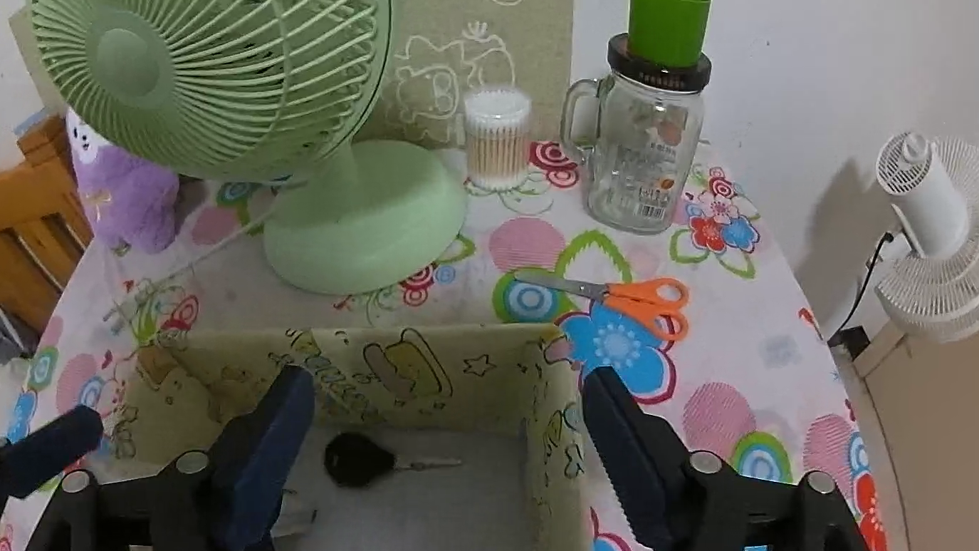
(1) In a re-render with exponential distance fog, which would show stronger contrast, the black-headed key seen at (372,459) or the green desk fan?
Solution: the green desk fan
(2) From the viewpoint of someone facing the lens, which side is the black-headed key seen at (372,459) on when compared to the green desk fan, right or left?
Solution: left
(3) Which of the black-headed key seen at (372,459) or the green desk fan would come nearer the other if slid leftward in the camera's view?
Solution: the black-headed key
